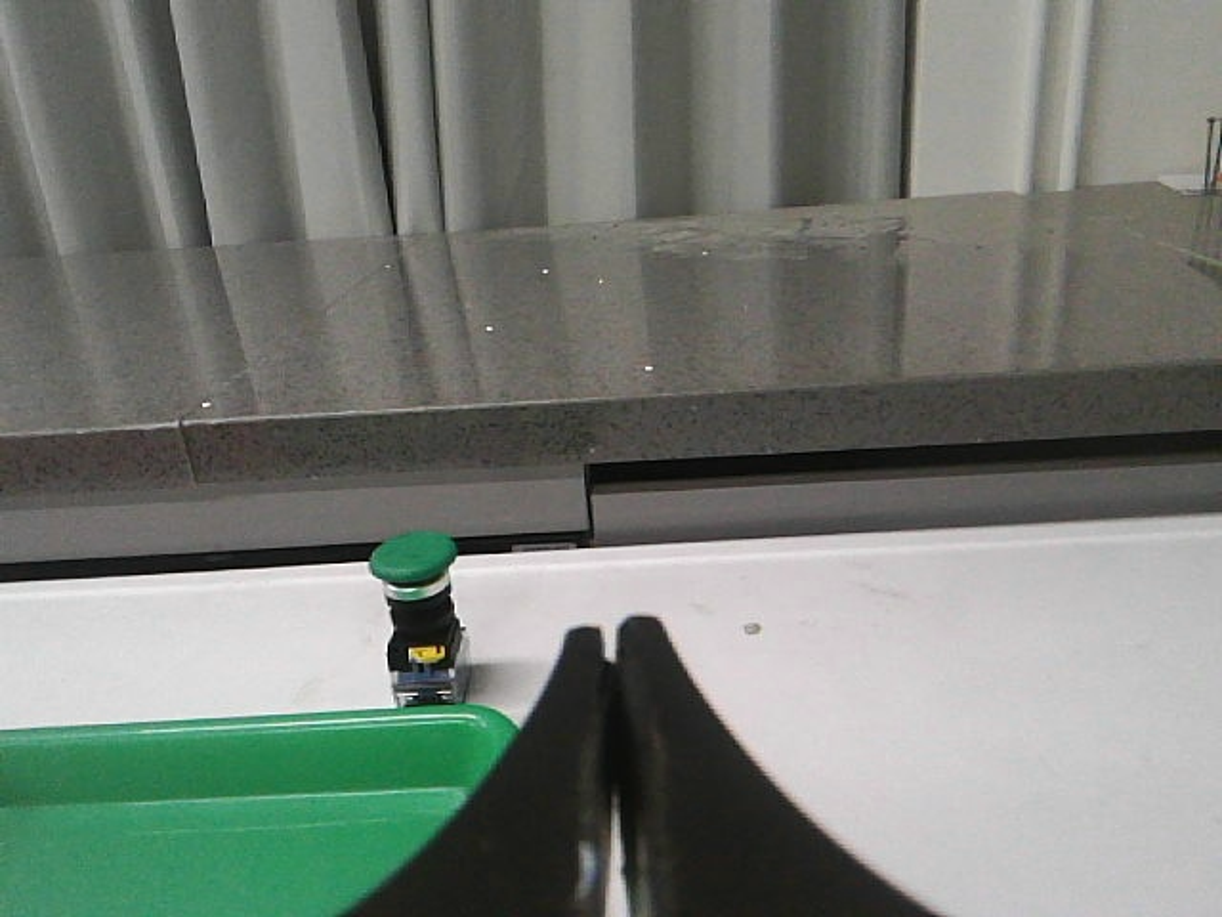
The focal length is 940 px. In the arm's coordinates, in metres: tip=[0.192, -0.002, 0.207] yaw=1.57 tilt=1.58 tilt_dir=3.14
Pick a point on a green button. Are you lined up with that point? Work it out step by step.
Green button: at (417, 618)
Spot straight below the gripper: below the picture
Error right in the picture ≈ -0.098 m
Error up in the picture ≈ 0.263 m
Picture right, in the arm's axes = (cos(yaw), sin(yaw)) = (cos(1.57), sin(1.57)) = (0.001, 1.000)
Picture up, in the arm's axes = (-sin(yaw), cos(yaw)) = (-1.000, 0.001)
Move = error right · picture right + error up · picture up = -0.098 · (0.001, 1.000) + 0.263 · (-1.000, 0.001) = (-0.263, -0.098) m
New position = tip + move = (0.192, -0.002) + (-0.263, -0.098) = (-0.071, -0.100) m
Length of the move = √((-0.263)² + (-0.098)²) = 0.281 m
Lined up (within 0.02 m)? 0.281 ≥ 0.02, so no
